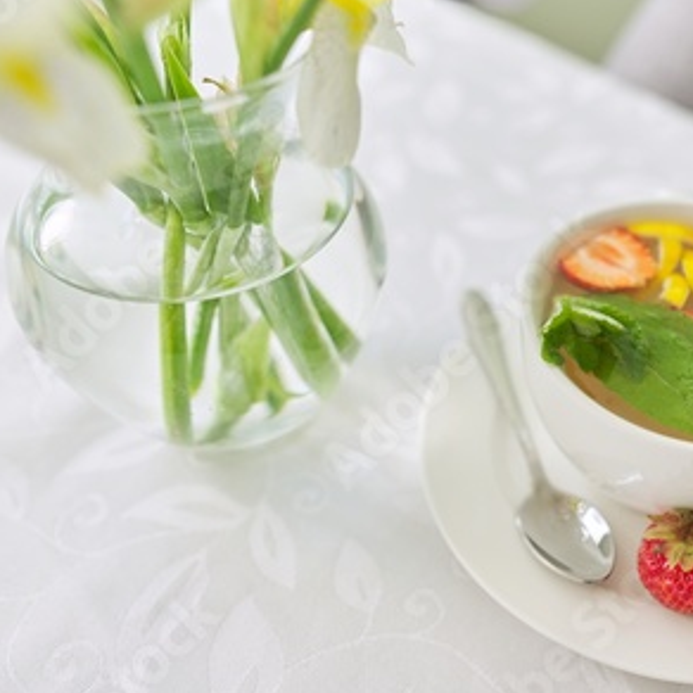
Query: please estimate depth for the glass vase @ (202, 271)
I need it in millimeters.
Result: About 503 mm
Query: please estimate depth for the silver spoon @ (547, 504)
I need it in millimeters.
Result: About 560 mm
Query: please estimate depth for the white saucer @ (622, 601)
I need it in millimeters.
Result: About 536 mm
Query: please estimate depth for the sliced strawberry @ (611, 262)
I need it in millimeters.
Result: About 576 mm
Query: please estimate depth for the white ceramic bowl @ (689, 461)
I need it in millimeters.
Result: About 511 mm
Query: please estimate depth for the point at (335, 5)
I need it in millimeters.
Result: About 447 mm
